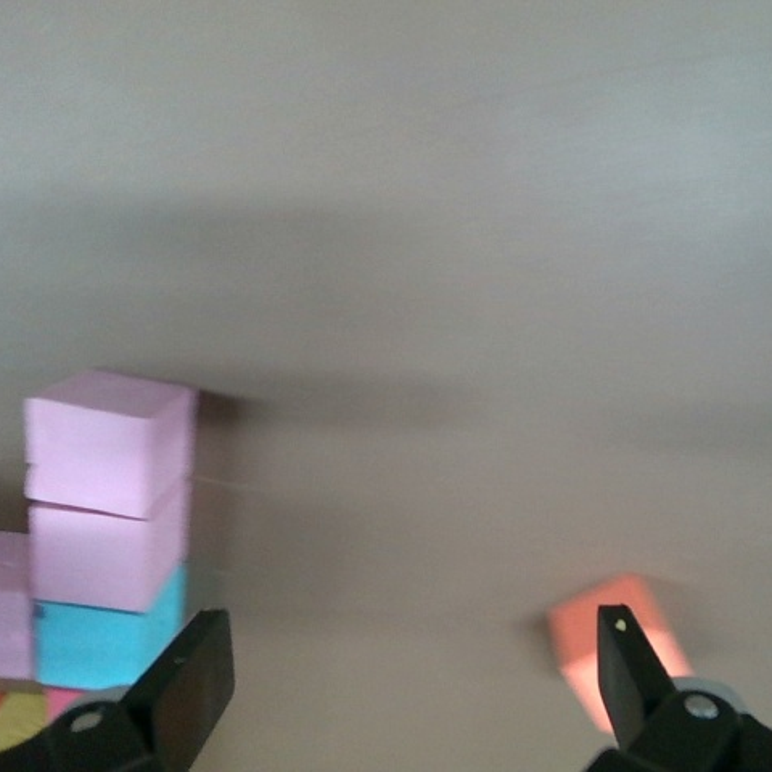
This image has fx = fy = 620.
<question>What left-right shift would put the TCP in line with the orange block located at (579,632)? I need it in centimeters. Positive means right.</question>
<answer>+9.0</answer>
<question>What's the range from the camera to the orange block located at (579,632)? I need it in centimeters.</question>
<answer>39.2</answer>
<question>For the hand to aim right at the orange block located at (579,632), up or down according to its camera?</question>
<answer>down</answer>
